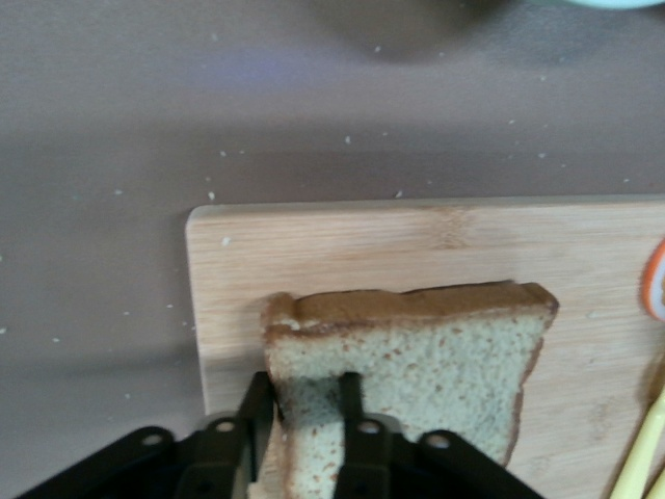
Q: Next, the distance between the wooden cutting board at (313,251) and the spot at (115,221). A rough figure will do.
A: approx. 3 inches
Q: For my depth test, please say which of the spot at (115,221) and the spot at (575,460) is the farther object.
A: the spot at (575,460)
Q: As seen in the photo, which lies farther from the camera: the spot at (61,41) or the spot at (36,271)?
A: the spot at (36,271)
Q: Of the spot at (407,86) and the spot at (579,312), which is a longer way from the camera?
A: the spot at (579,312)
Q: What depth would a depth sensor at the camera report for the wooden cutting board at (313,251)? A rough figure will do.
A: approx. 6 inches
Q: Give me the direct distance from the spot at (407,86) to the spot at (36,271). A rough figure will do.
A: approx. 6 inches
